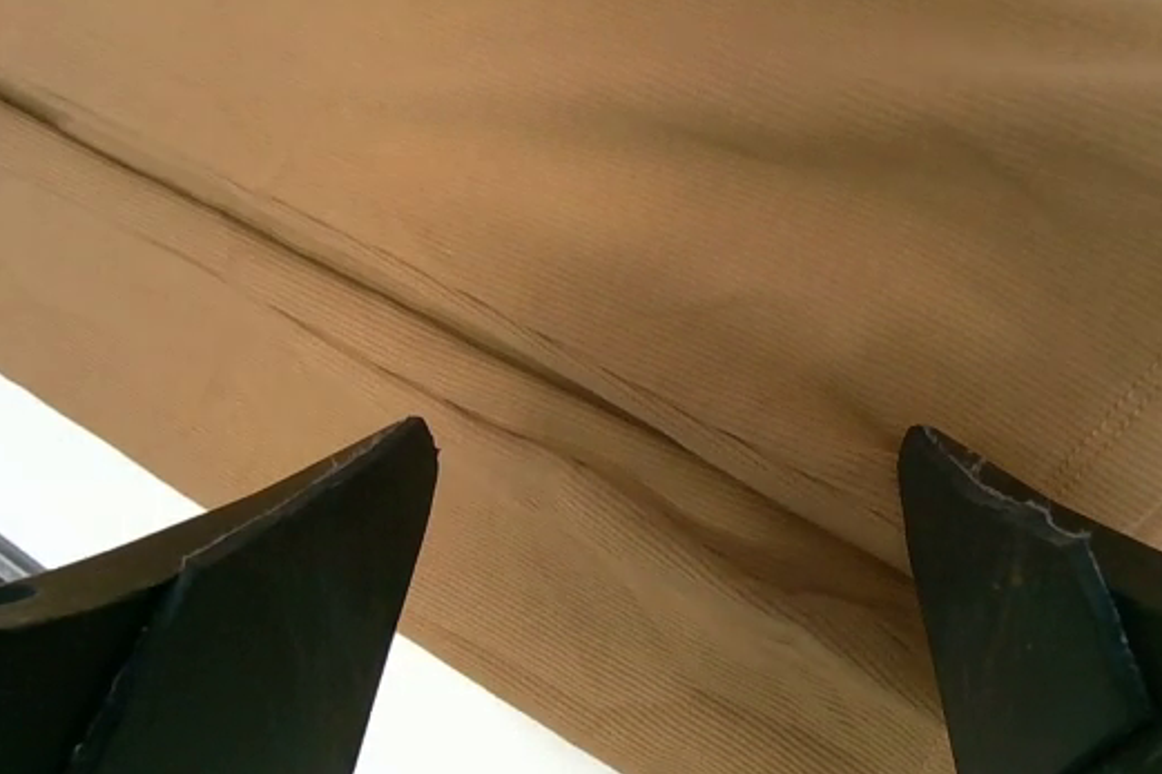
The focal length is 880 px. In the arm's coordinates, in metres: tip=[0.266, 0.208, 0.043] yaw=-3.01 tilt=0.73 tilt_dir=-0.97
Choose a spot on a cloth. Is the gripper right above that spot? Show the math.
Cloth: at (663, 168)
Spot straight below the gripper: (724, 399)
Error right in the picture ~ -0.013 m
Error up in the picture ~ 0.045 m
Picture right, in the arm's axes = (cos(yaw), sin(yaw)) = (cos(-3.01), sin(-3.01)) = (-0.991, -0.131)
Picture up, in the arm's axes = (-sin(yaw), cos(yaw)) = (0.131, -0.991)
Move = error right * picture right + error up * picture up = -0.013 * (-0.991, -0.131) + 0.045 * (0.131, -0.991) = (0.019, -0.043) m
New position = tip + move = (0.266, 0.208) + (0.019, -0.043) = (0.285, 0.165) m
Distance to move = sqrt(0.019**2 + (-0.043)**2) = 0.047 m
Lined up (within 0.02 m)? 0.047 >= 0.02, so no
